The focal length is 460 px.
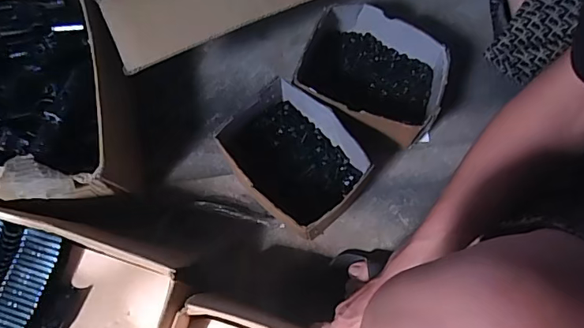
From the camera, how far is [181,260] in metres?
0.655

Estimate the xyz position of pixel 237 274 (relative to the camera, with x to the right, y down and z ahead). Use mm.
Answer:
(-81, 164, 684)

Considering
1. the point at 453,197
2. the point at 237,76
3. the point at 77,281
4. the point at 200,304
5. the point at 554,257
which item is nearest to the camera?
the point at 554,257

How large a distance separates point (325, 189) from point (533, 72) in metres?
0.310

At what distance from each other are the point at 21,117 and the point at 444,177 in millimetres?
613

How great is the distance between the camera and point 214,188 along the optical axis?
2.337ft

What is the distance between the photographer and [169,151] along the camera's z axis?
720 mm

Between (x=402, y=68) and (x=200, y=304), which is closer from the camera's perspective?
(x=200, y=304)

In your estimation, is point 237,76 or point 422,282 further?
point 237,76

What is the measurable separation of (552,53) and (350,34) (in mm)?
313

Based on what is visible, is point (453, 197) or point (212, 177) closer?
point (453, 197)

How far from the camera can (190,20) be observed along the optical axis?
0.611 meters

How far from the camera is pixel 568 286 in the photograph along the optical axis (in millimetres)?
236

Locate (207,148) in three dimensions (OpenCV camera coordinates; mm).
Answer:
(-132, -24, 726)

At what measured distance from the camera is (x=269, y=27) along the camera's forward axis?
2.610 ft

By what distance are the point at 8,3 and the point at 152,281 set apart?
44.8 centimetres

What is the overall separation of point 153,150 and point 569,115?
0.543 m

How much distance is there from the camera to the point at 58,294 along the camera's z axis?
588 millimetres

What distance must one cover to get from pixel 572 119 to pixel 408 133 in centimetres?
26.8

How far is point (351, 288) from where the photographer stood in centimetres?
65.5

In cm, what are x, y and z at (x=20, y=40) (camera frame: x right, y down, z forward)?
(-39.8, -18.1, 67.9)

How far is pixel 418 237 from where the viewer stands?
46.1 centimetres

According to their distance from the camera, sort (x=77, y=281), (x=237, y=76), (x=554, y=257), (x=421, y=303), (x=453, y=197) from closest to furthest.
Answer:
1. (x=421, y=303)
2. (x=554, y=257)
3. (x=453, y=197)
4. (x=77, y=281)
5. (x=237, y=76)
